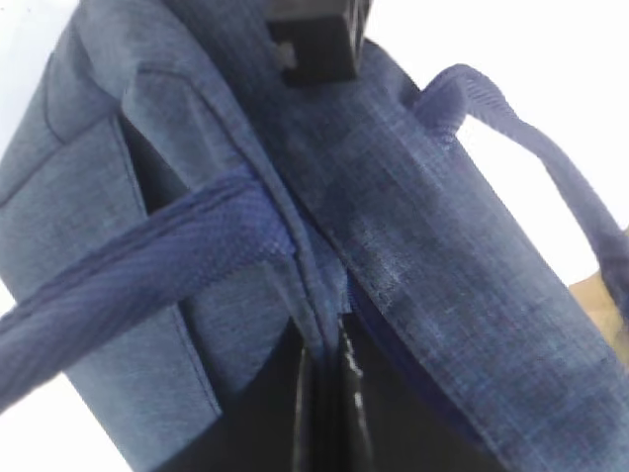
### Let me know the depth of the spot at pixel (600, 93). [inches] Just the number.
14.9

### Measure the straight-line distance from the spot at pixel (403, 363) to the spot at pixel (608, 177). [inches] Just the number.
14.0

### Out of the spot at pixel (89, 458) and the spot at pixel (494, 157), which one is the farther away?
spot at pixel (494, 157)

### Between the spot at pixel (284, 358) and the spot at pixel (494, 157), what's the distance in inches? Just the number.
11.2

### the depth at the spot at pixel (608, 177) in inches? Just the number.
15.2

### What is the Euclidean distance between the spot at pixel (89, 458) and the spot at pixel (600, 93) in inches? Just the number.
16.6

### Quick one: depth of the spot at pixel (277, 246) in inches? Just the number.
3.7

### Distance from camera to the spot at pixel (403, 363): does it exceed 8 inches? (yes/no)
no

